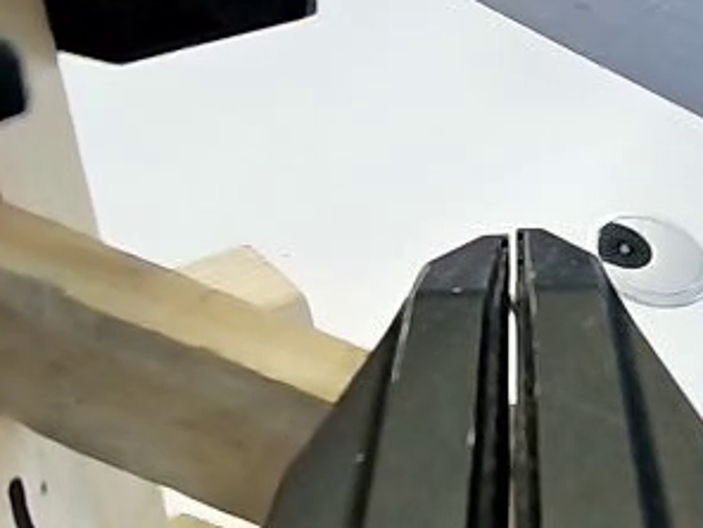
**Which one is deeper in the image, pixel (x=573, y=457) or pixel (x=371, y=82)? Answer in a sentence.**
Pixel (x=371, y=82) is farther.

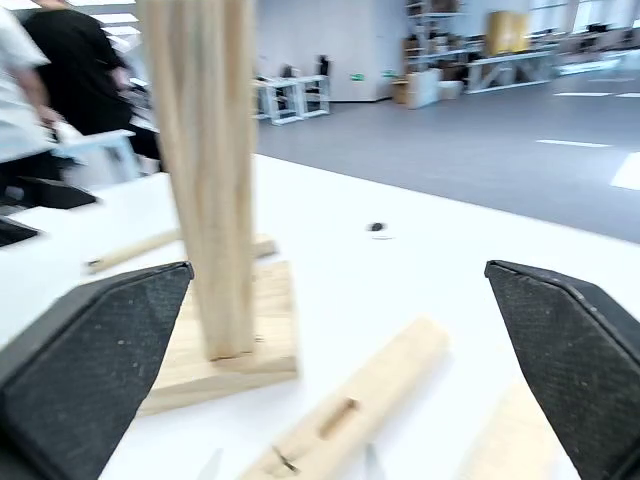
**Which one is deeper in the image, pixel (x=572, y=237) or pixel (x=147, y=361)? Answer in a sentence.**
Pixel (x=572, y=237) is farther.

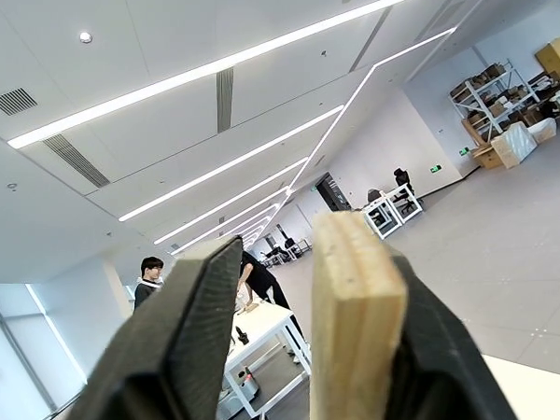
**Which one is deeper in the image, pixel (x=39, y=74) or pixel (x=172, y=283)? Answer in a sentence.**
Pixel (x=39, y=74) is farther.

